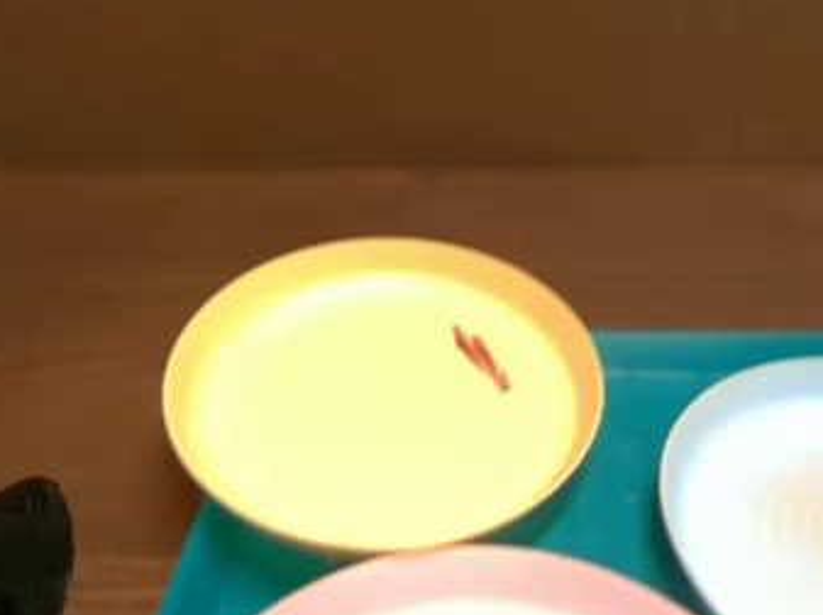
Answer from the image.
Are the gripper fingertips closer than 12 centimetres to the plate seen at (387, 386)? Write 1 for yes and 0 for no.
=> 0
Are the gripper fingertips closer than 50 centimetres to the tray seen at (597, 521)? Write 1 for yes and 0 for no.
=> 1
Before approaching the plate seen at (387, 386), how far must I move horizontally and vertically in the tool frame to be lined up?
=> left 3.2 centimetres, down 14.6 centimetres
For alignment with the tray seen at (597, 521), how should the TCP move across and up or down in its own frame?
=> right 5.4 centimetres, down 16.2 centimetres
